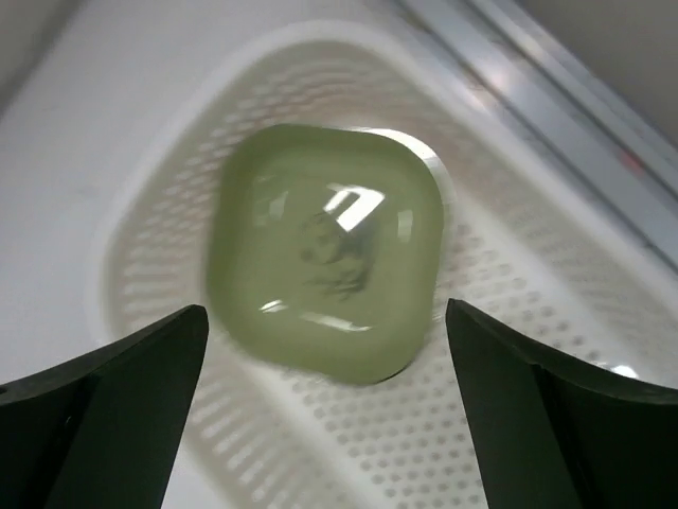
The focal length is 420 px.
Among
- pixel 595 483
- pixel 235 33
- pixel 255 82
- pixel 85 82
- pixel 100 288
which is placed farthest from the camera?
pixel 85 82

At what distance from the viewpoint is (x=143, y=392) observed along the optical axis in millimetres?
101

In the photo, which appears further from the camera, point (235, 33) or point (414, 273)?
point (235, 33)

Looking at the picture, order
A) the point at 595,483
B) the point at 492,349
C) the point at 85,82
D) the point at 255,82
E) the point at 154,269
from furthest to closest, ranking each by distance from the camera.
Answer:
the point at 85,82 → the point at 154,269 → the point at 255,82 → the point at 492,349 → the point at 595,483

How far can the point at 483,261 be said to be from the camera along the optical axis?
0.261 m

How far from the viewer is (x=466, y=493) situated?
26.8 cm

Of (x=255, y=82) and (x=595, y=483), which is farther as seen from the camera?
(x=255, y=82)

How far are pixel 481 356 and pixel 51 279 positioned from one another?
39.1 centimetres

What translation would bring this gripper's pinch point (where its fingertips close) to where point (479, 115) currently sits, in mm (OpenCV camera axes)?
(66, -82, 34)

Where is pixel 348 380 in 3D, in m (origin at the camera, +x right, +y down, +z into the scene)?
(0.004, 0.071, 0.242)

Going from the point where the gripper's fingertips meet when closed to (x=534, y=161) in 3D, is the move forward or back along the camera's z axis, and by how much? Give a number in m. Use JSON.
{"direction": "forward", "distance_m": 0.027}

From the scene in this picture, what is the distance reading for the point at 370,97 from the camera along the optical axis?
24.5 centimetres

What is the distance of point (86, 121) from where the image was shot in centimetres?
35.1

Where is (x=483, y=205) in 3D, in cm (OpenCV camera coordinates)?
(8.6, -3.2, 25.2)

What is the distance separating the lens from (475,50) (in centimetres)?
27.7

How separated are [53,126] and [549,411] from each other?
16.97 inches

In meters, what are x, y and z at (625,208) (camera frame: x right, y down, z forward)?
(0.176, -0.030, 0.256)

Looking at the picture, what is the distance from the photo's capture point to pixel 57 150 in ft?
1.185

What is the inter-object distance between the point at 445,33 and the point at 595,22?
89 millimetres

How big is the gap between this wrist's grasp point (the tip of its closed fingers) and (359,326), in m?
0.120

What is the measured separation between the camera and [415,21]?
0.284 m

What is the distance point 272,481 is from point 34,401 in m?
0.222

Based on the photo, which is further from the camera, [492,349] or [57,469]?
[492,349]

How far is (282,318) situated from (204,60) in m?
0.205

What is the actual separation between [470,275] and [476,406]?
0.505 feet

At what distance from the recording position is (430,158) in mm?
253

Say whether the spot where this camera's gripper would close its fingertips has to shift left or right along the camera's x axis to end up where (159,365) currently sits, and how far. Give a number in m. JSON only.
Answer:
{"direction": "left", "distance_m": 0.043}
